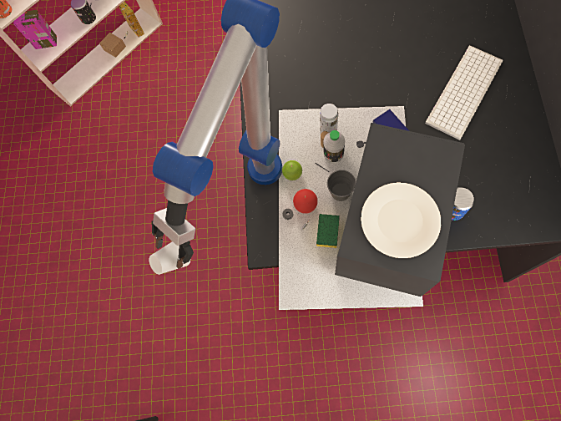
From the viewpoint of this photo, the jar near x=328, y=118 is 5 ft away.
In camera coordinates, the sponge near x=327, y=230 has a depth of 5 ft.
The distance between the lens and the bottle near x=334, y=147 is 5 ft.
